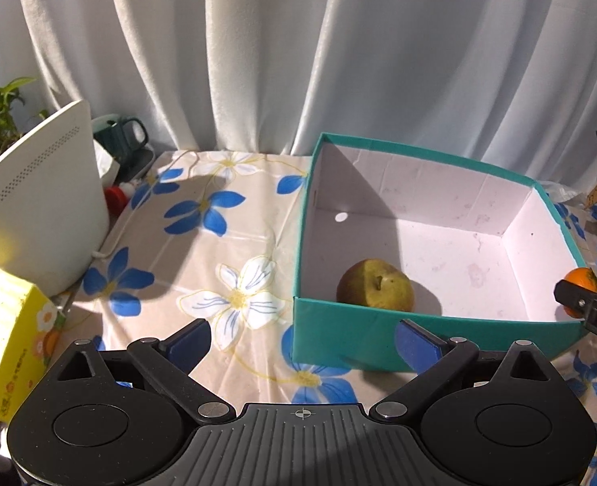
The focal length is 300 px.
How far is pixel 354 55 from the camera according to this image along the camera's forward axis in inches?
13.25

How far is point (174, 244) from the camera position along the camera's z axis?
1.105 ft

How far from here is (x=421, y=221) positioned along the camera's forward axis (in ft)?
1.232

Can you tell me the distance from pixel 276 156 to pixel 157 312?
300 millimetres

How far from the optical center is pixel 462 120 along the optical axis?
419mm

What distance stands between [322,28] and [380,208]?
0.242 meters

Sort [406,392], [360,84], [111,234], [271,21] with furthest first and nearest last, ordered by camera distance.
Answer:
1. [360,84]
2. [111,234]
3. [271,21]
4. [406,392]

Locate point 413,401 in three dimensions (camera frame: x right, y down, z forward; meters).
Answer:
(0.028, 0.038, 0.062)

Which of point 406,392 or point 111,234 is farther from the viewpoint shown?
point 111,234

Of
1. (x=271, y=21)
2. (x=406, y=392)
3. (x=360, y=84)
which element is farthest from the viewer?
(x=360, y=84)

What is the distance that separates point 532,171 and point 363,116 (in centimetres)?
37.8

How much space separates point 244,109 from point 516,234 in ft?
1.376

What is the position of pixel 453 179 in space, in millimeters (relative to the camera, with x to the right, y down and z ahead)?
(184, -77, 321)

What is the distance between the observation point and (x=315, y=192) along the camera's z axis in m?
0.341

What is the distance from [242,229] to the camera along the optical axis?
1.167ft

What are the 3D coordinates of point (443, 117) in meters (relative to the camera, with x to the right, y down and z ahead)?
(0.235, -0.205, 0.421)

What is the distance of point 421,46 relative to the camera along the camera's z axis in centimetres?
32.9

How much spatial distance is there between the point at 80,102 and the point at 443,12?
0.473 metres

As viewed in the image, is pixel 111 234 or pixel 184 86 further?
pixel 184 86

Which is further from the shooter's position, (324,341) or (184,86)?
(184,86)

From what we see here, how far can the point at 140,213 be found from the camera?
0.370 m

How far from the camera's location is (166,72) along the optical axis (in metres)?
0.360

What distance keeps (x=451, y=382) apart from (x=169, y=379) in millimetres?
77
